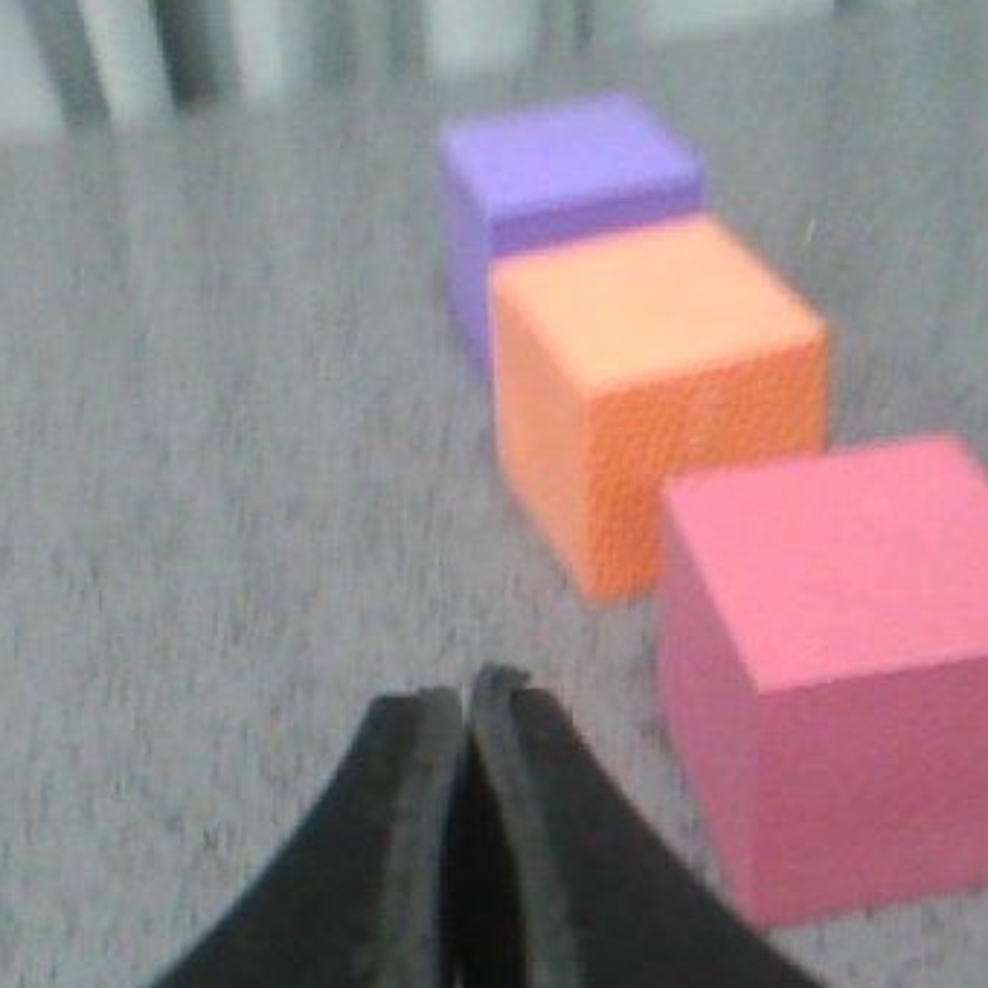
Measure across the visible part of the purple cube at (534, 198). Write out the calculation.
Actual size ~ 7.5 cm
Opposite edges: (448, 266), (647, 110)
Apparent size = sqrt((647 - 448)**2 + (266 - 110)**2) = 253 px
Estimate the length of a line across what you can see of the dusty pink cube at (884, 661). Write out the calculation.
Actual size ~ 8.2 cm
Opposite edges: (843, 451), (930, 893)
Apparent size = sqrt((930 - 843)**2 + (893 - 451)**2) = 450 px
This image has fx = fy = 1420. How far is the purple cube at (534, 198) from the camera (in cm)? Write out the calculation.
Depth = focal length * actual size / apparent size = 1420 * 7.5 / 253 = 42.1 cm
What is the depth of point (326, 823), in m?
0.10
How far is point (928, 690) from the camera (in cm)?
23.2
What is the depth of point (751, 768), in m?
0.24
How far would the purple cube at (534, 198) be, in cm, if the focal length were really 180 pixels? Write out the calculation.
Depth = focal length * actual size / apparent size = 180 * 7.5 / 253 = 5.3 cm
